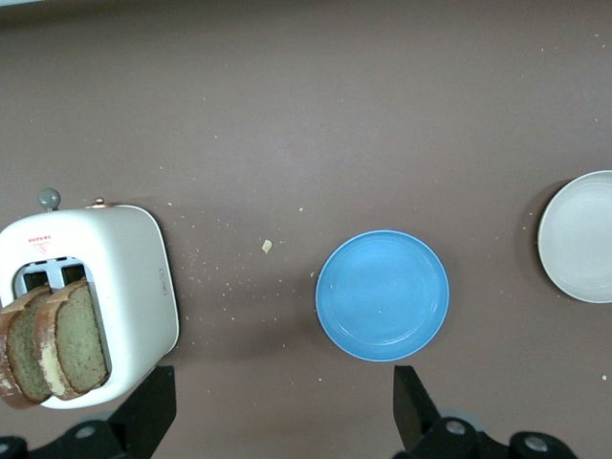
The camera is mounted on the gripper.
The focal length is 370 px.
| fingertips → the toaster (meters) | 0.33 |
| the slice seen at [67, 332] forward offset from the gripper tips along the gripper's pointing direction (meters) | 0.19 |
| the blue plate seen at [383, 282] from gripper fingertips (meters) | 0.42 |
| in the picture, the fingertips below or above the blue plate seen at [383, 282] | below |
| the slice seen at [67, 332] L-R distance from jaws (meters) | left 0.22 |
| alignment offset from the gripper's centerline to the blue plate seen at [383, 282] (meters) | right 0.12, down 0.05 |
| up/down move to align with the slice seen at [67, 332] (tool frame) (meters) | down 0.05 |
